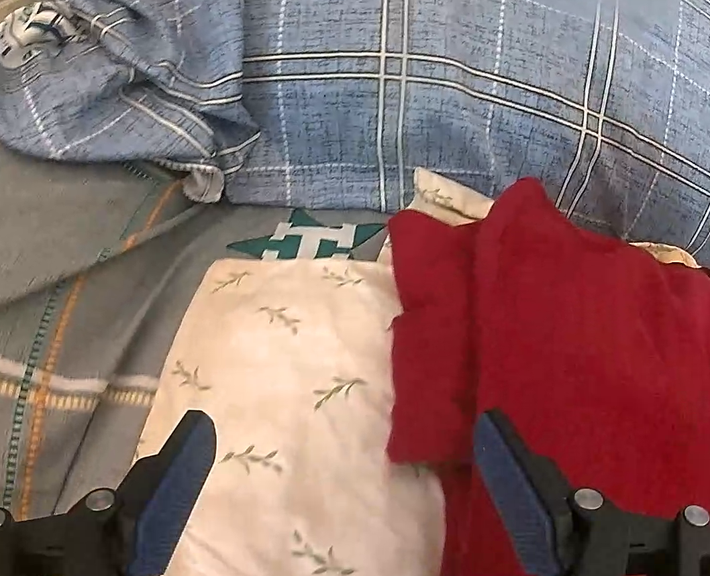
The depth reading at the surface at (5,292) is 14 centimetres.
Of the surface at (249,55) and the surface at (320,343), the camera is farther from the surface at (249,55).
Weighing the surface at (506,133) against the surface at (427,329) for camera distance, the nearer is the surface at (427,329).
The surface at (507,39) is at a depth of 23 centimetres.
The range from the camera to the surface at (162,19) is 22 centimetres.
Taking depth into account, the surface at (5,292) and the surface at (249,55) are 22 centimetres apart.
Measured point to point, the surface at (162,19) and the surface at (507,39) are 24 centimetres apart.
